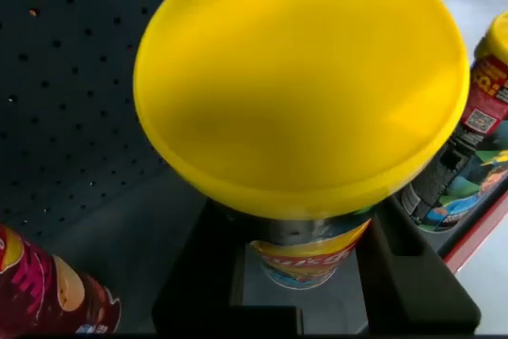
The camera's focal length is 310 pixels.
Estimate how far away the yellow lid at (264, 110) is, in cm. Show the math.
True size ≈ 6.4 cm
Edge pixels: (136, 110), (463, 110)
Size in the image = 463 − 136 = 327 px
Distance from the camera = focal length × true size ÷ size in the image = 310 × 6.4 ÷ 327 = 6.1 cm
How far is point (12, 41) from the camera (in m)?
0.235
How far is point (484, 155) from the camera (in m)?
0.238
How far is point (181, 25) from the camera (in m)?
0.070
